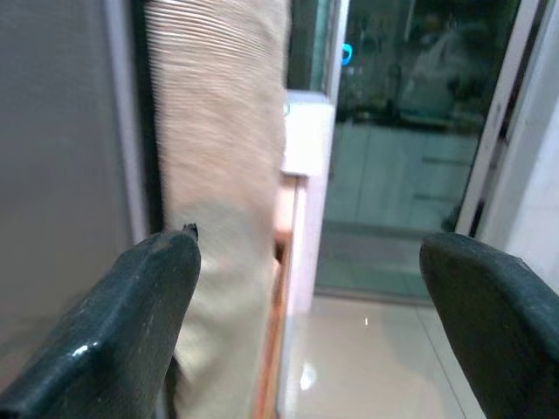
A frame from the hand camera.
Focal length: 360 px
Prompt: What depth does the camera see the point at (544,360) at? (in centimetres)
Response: 5.6cm

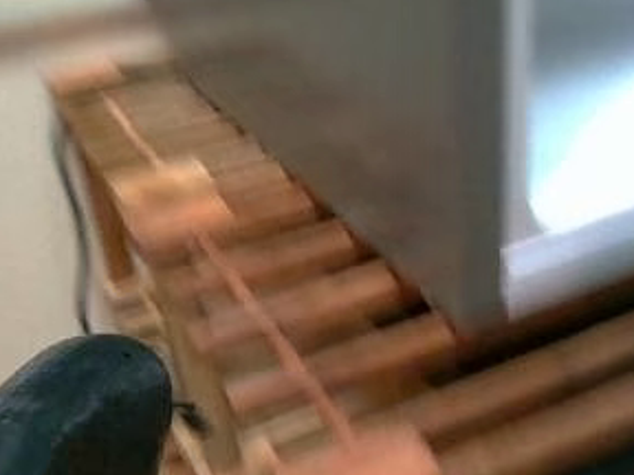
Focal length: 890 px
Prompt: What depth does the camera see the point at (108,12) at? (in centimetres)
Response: 66.5cm

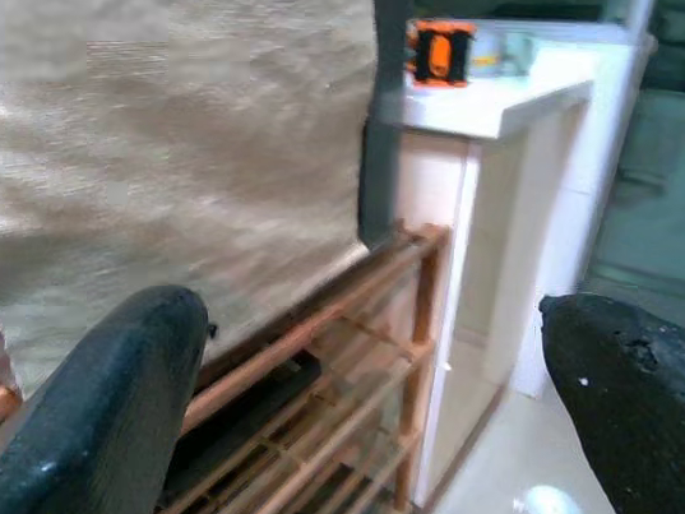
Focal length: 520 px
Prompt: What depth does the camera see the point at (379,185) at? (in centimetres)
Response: 53.3cm

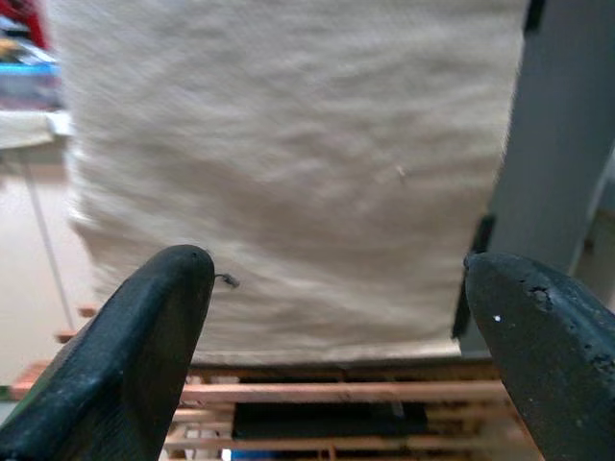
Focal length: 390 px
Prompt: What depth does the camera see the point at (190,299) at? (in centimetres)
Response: 8.3cm

